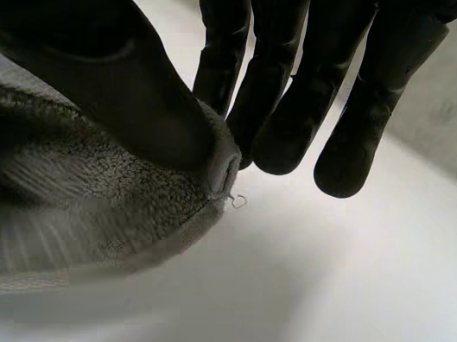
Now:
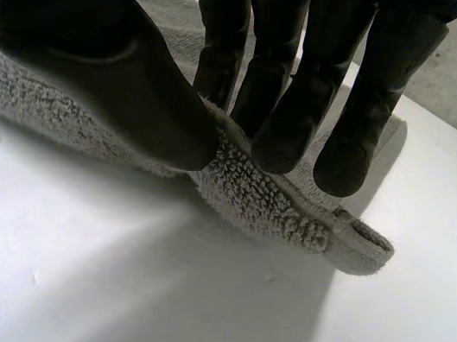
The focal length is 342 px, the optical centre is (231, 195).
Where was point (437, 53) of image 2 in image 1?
[450, 107]
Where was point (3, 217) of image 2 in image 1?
out of view
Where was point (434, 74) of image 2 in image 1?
[446, 129]
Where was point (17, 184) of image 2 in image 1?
out of view
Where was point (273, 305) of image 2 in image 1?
out of view
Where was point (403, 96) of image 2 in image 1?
[412, 152]
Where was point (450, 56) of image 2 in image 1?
out of view
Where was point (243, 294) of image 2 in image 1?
out of view
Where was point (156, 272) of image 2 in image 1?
out of view
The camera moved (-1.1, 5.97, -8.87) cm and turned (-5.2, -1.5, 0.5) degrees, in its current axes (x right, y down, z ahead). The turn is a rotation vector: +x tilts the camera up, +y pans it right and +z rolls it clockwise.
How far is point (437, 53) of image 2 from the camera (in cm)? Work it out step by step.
Match in image 1: (450, 107)
Lens distortion: small
Corrected for the turn = (450, 107) rotated by (5.2, 1.5, -0.5) degrees = (468, 69)
Disparity in x = 468 - 437 = 31 px
Pixels from centre = 468 - 231 = 237 px
Depth = (focal length * move right - pixels from centre * move ahead) / disparity = (342 * (-1.1) - 237 * (-8.87)) / 31 = (-376.2 - (-2102.19)) / 31 = 1725.99 / 31 = 55.7 cm
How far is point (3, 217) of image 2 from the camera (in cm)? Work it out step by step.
Match in image 1: out of view, so can't triangulate
Depth ~ 14.7 cm
